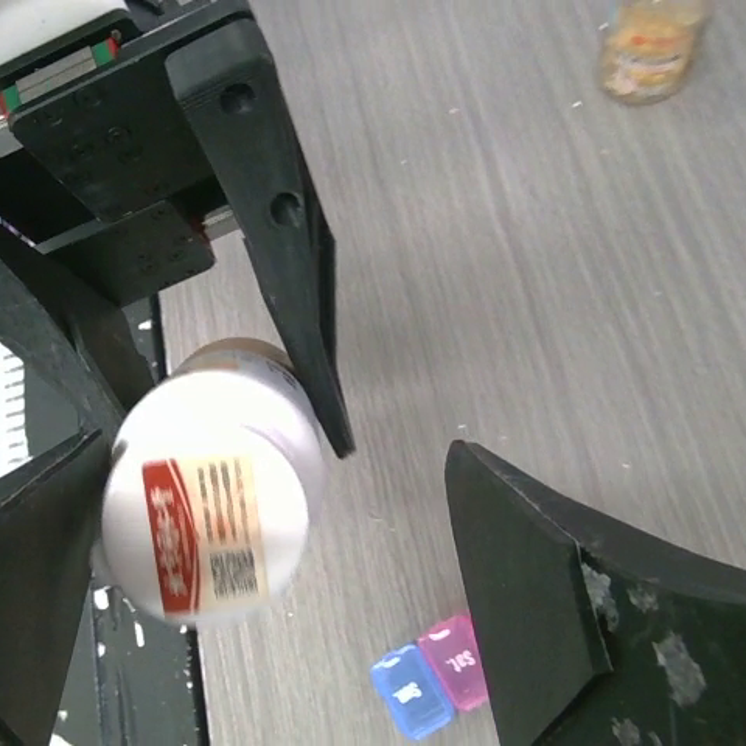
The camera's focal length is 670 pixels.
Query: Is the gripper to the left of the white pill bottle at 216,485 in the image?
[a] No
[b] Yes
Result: [a] No
